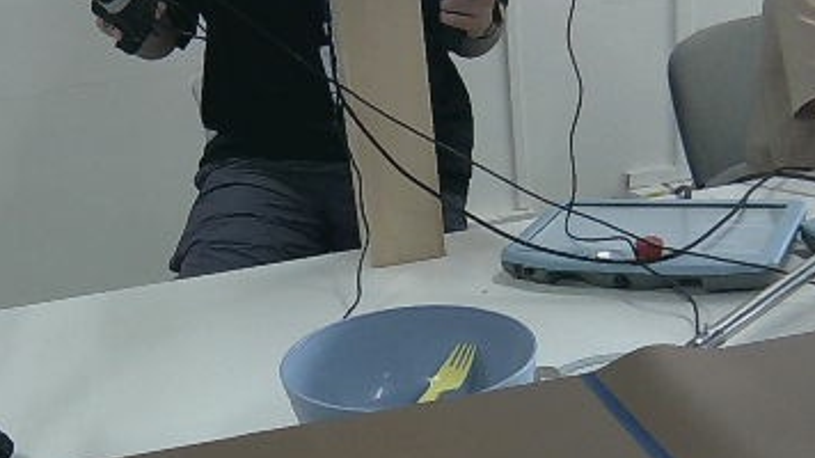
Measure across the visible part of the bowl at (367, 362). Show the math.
True size ≈ 19.5 cm
Edges: (280, 377), (531, 336)
Apparent size = √((531 - 280)² + (377 - 336)²) = 254 px
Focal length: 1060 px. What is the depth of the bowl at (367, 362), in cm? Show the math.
Distance from the camera = focal length × true size / apparent size = 1060 × 19.5 / 254 = 81.4 cm
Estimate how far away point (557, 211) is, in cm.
129.9
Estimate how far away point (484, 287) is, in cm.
119.0
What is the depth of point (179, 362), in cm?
111.6
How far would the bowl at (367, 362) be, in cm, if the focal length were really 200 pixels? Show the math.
Distance from the camera = focal length × true size / apparent size = 200 × 19.5 / 254 = 15.4 cm
